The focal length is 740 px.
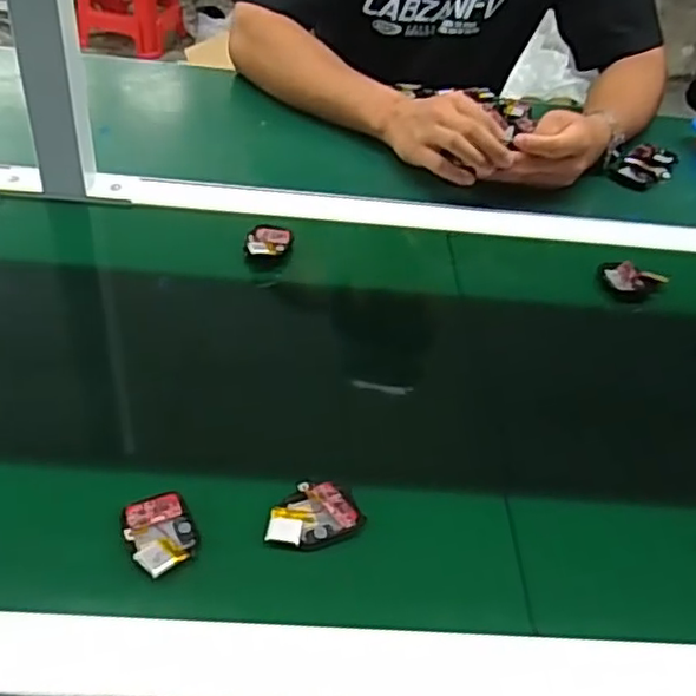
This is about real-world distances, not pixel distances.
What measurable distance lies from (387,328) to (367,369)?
0.080m

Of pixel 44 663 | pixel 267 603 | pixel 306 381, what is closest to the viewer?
pixel 44 663

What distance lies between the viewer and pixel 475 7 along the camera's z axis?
943 mm

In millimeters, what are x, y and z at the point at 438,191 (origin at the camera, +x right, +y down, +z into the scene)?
(92, -159, 754)

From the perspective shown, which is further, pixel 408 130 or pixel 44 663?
pixel 408 130

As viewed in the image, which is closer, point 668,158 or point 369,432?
point 668,158

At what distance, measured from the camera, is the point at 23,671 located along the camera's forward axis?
1.179ft

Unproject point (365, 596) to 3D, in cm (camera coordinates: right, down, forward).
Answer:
(1.0, 13.9, 41.5)

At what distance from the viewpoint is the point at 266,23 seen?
85.8 centimetres

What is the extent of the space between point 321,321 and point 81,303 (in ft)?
1.588

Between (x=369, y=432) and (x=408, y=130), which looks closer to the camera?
(x=408, y=130)

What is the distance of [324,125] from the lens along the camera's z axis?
0.832 m

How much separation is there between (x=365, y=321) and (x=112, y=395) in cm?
50.9

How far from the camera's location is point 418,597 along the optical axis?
0.418 meters

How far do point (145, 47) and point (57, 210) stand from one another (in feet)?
7.409

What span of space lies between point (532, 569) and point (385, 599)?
0.092 m

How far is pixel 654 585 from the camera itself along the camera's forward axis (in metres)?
0.432

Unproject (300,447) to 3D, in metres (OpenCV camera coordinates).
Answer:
(-0.077, 0.160, 1.192)

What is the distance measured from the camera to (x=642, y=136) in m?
0.930

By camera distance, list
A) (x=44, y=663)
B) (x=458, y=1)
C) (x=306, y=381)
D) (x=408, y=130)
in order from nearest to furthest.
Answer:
(x=44, y=663) → (x=408, y=130) → (x=458, y=1) → (x=306, y=381)

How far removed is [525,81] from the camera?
86.00 inches

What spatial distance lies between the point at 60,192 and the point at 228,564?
412 millimetres

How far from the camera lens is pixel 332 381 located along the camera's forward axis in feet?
3.983
